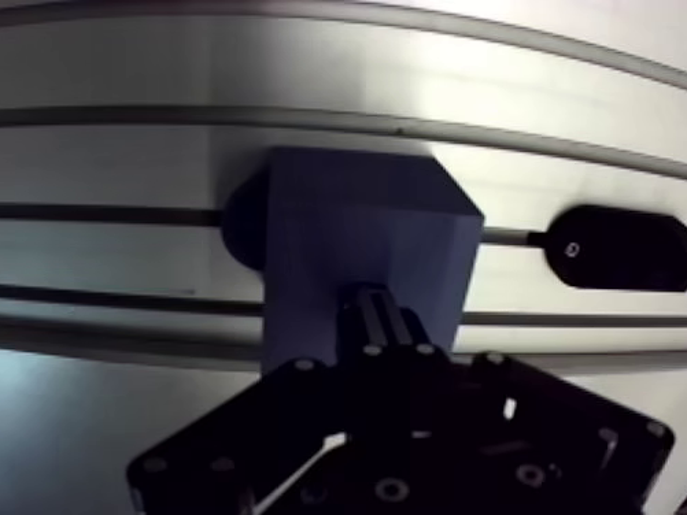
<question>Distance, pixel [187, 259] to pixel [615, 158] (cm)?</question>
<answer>23.0</answer>
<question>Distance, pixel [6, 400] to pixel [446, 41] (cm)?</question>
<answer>32.1</answer>
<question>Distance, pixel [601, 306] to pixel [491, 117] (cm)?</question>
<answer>13.8</answer>
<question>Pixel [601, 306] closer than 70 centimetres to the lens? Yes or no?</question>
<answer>Yes</answer>
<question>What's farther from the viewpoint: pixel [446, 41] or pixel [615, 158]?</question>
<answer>pixel [615, 158]</answer>
